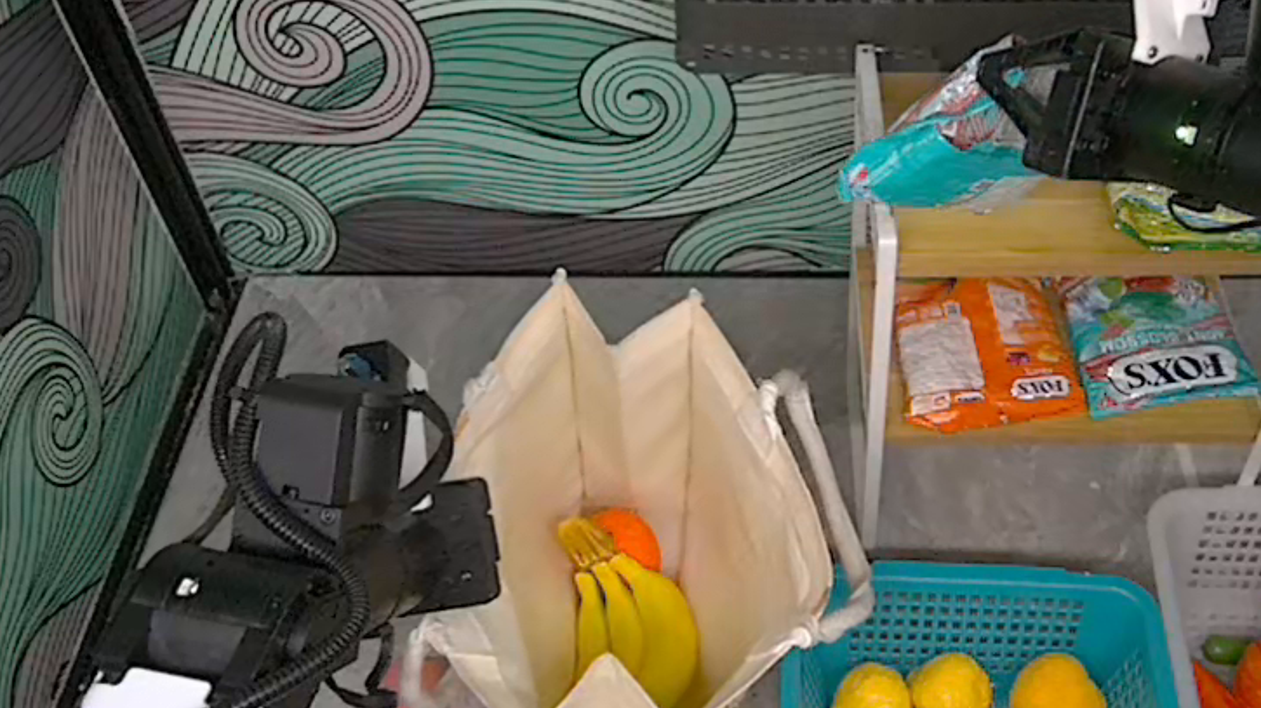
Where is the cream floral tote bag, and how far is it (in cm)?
(670, 515), 104.3 cm
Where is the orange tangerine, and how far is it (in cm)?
(627, 531), 98.2 cm
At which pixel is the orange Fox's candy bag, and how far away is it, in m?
(971, 354), 0.933 m
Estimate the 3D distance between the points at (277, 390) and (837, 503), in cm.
41.8
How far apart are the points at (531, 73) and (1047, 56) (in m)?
0.611
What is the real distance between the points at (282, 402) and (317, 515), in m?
0.052
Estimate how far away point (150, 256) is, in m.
1.162
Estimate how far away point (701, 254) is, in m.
1.259
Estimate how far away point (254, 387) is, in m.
0.561
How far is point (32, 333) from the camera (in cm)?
97.5
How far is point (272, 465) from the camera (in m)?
0.554
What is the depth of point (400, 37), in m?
1.082
